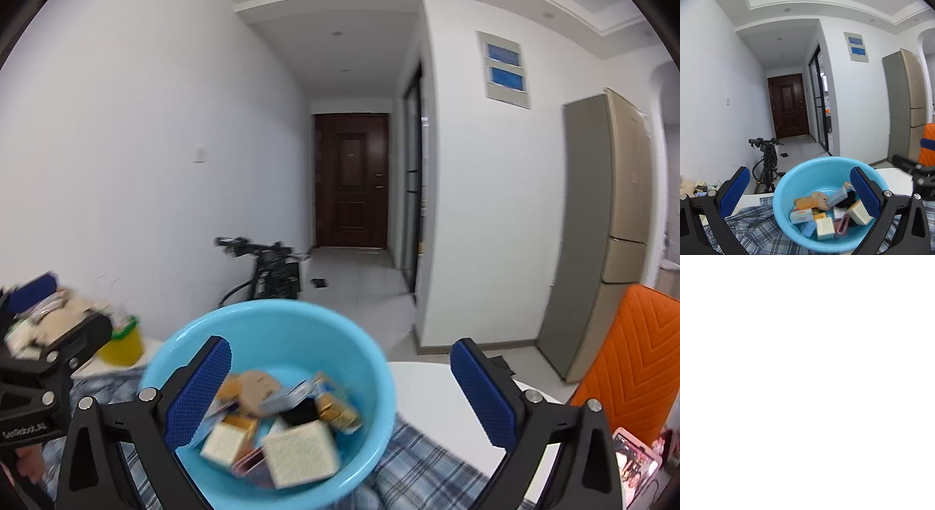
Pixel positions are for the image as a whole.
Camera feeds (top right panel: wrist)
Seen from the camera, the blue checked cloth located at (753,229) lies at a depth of 10 inches.
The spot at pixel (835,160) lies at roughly 15 inches from the camera.
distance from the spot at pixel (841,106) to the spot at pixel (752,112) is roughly 57 inches
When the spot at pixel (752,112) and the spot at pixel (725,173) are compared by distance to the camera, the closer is the spot at pixel (725,173).
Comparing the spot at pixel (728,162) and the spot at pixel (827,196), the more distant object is the spot at pixel (728,162).
